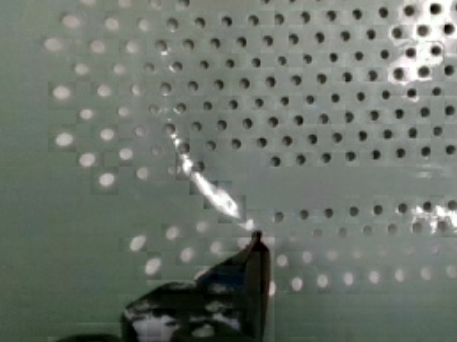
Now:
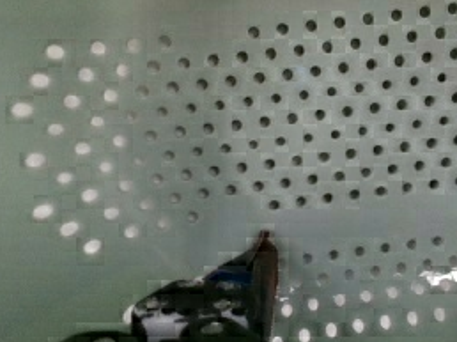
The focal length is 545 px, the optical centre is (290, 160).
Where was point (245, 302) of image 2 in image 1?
on the gripper
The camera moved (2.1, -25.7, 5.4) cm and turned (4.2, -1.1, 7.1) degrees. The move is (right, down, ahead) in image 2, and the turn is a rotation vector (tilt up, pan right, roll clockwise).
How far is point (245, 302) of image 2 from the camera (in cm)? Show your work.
In image 1: it moves with the camera, so can't triangulate
Estimated depth ≈ 11.6 cm
